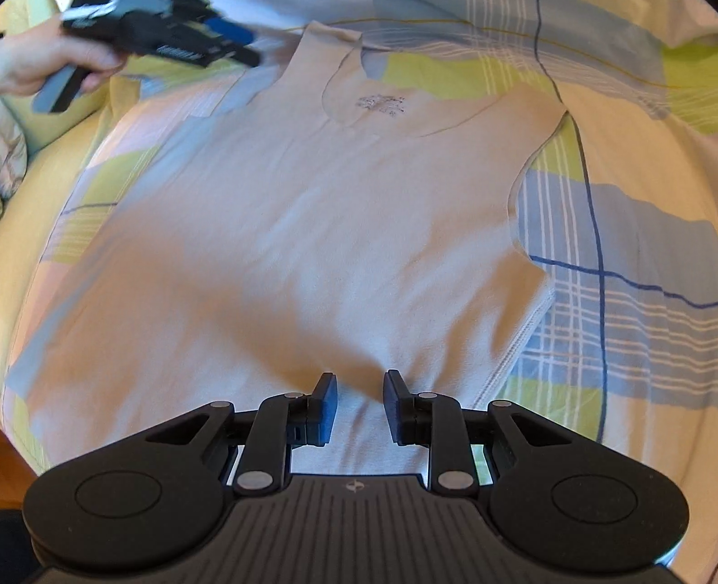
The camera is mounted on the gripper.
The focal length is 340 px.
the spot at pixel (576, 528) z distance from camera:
0.037 meters
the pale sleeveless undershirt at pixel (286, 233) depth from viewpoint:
0.202 meters
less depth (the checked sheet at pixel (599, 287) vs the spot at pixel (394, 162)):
the checked sheet at pixel (599, 287)
